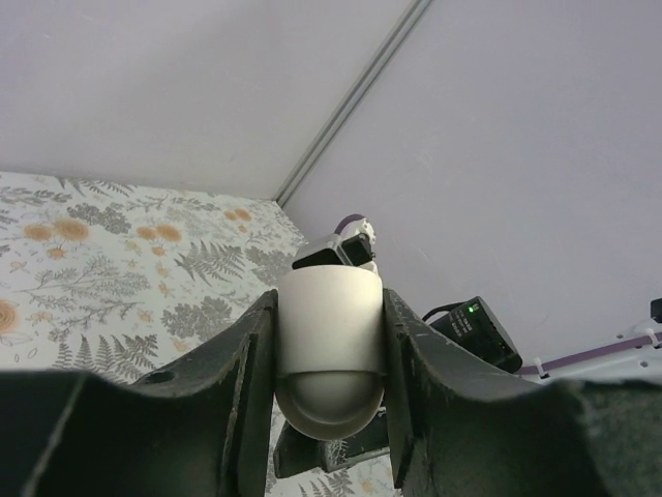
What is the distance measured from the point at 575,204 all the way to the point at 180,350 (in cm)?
69.1

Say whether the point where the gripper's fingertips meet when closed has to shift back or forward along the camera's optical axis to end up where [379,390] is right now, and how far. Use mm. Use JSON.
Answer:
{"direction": "back", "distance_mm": 23}

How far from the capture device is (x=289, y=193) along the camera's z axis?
1031mm

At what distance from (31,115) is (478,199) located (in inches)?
29.17

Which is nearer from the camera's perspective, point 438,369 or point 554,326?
point 438,369

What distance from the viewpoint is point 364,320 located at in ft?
0.41

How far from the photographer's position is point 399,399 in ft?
0.32

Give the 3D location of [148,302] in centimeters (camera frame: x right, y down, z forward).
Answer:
(-24.9, 7.0, 53.2)

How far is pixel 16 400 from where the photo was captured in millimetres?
32

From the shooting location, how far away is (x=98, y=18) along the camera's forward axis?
49.2cm

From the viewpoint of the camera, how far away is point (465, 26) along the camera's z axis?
0.81 metres

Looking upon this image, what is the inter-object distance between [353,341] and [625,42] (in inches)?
32.40

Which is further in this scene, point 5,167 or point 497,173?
point 497,173

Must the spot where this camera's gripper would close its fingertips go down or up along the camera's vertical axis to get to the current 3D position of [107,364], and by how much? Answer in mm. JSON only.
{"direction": "down", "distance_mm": 105}

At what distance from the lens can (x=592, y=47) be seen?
0.70 meters

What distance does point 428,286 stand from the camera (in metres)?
0.86

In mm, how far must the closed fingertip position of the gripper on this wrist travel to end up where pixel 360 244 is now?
171

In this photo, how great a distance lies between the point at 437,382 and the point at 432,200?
0.81 meters

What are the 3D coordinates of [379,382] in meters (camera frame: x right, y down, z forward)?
(0.013, 0.041, 0.126)

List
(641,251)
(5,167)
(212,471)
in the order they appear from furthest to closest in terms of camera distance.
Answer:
(641,251), (5,167), (212,471)

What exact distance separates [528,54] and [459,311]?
0.64 meters

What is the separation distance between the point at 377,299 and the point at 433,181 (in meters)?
0.76

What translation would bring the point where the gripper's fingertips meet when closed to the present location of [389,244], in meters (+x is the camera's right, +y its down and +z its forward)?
(0.119, -0.030, 0.759)

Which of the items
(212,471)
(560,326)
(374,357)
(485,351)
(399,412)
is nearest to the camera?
(212,471)

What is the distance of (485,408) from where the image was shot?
0.04 m

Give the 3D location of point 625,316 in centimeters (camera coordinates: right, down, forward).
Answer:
(49.5, 11.4, 68.9)

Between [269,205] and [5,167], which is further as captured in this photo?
[269,205]
